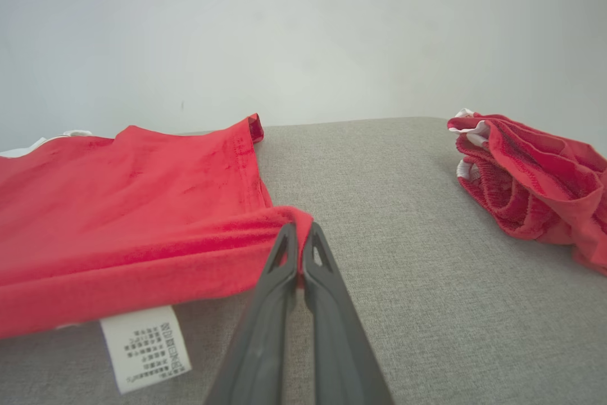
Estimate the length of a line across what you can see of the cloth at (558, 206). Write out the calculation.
Physical span: about 7.0 cm
Edges: (544, 242), (585, 143)
Span in the image = sqrt((585 - 544)^2 + (242 - 143)^2) = 107 px
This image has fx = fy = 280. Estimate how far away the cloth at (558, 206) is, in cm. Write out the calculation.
Distance = focal length * physical span / span in the image = 280 * 7.0 / 107 = 18.3 cm
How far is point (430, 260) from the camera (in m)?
0.19
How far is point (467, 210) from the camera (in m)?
0.23
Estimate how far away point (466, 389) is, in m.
0.13
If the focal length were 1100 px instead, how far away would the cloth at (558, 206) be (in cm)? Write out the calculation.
Distance = focal length * physical span / span in the image = 1100 * 7.0 / 107 = 72.0 cm
